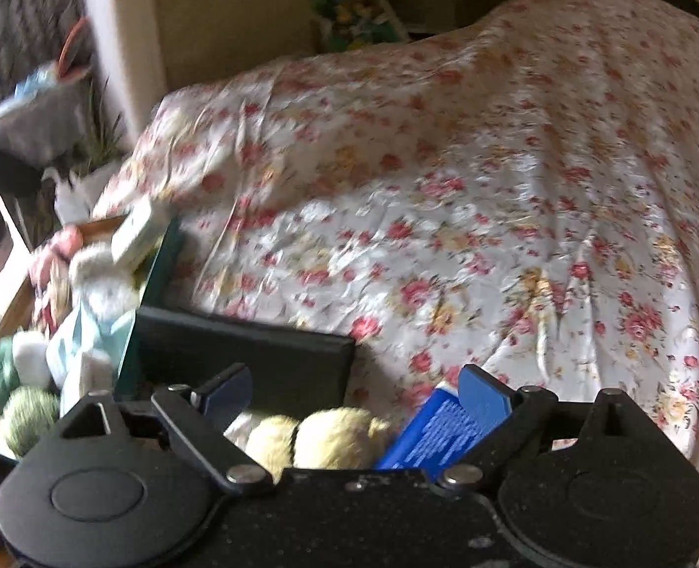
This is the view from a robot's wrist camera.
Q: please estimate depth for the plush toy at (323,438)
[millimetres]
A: 188 millimetres.
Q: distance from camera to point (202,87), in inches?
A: Around 17.1 inches.
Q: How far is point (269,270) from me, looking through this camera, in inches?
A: Roughly 13.2 inches.
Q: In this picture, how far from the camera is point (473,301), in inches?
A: Approximately 11.5 inches.
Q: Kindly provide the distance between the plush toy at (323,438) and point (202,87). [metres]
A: Roughly 0.474 metres.
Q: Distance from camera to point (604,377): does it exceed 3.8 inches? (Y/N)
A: Y
